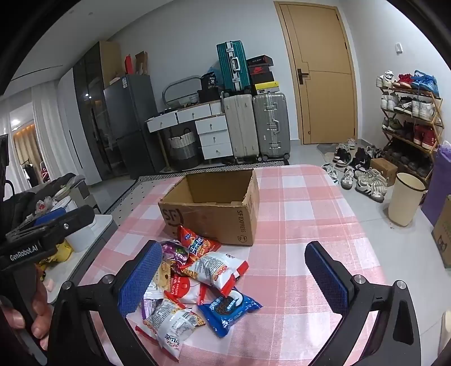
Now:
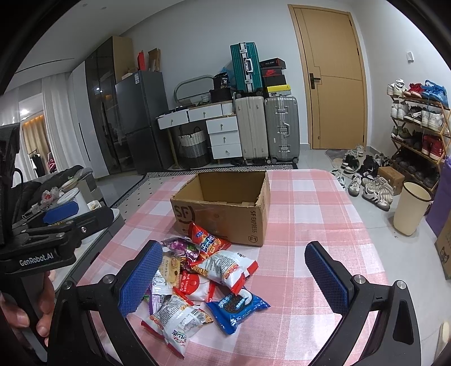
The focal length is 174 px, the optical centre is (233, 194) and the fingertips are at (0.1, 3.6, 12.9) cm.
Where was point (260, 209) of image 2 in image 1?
[247, 208]
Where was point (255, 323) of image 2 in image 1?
[248, 324]
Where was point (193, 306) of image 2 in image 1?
[185, 309]
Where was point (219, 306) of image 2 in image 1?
[210, 308]
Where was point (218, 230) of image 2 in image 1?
[207, 231]
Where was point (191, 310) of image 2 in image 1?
[182, 313]
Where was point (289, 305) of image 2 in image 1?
[282, 304]
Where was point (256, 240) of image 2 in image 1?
[246, 239]
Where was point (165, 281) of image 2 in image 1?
[156, 285]
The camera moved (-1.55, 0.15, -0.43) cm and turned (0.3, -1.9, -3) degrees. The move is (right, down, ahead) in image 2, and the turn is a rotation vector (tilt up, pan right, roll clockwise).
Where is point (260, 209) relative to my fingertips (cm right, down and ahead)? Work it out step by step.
Same point in image 1: (247, 208)
Lens distortion: small
Without the rotation = (247, 208) rotated by (-0.3, 1.9, 3) degrees = (252, 210)
Disparity in x = 252 − 260 = -8 px, too small to triangulate
Depth by eye ≈ 31.6 cm
Right of the camera = (x − centre x) × depth / focal length = (260 − 233) × 31.6 / 174 = 4.9 cm
Down from the camera = (y − centre y) × depth / focal length = (209 − 194) × 31.6 / 174 = 2.7 cm
Offset = (right, down, depth) − fingertips = (4.9, 2.7, 31.6) − (0.1, 3.6, 12.9) = (4.8, -0.9, 18.7) cm
Between the fingers? no
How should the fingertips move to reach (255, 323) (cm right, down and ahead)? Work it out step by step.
Same point in image 1: (248, 324)
Lens distortion: too large to triangulate
Depth by eye ≈ 22.1 cm
Right of the camera ≈ 3.5 cm
Down from the camera ≈ 20.6 cm
Offset = (right, down, depth) − fingertips = (3.5, 20.6, 22.1) − (0.1, 3.6, 12.9) = (3.4, 17.0, 9.2) cm
Between the fingers? no
